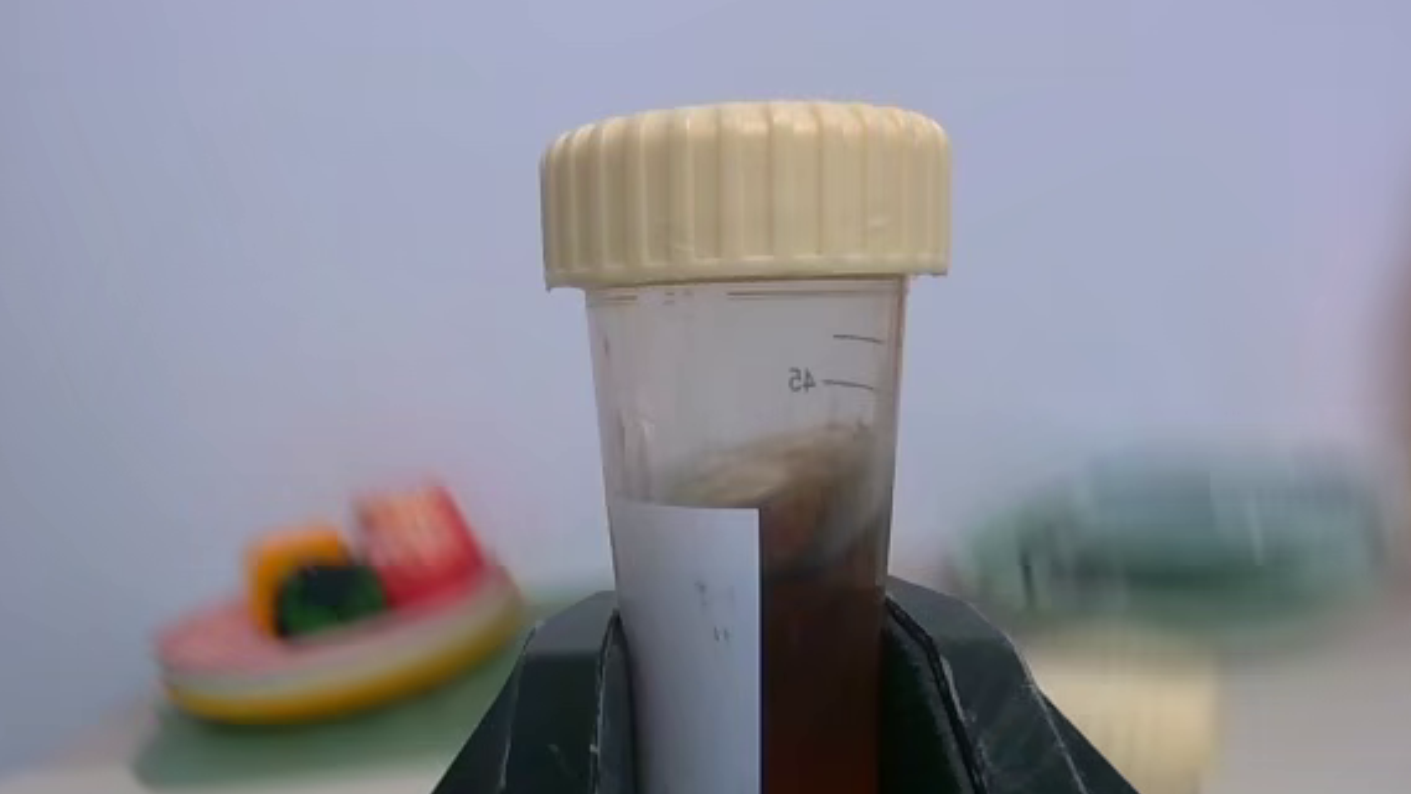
- Width of the cream cap at (x=767, y=189) please.
- 12 millimeters
- What's the real length of the cream cap at (x=767, y=189), longest dimension?
- 31 millimeters
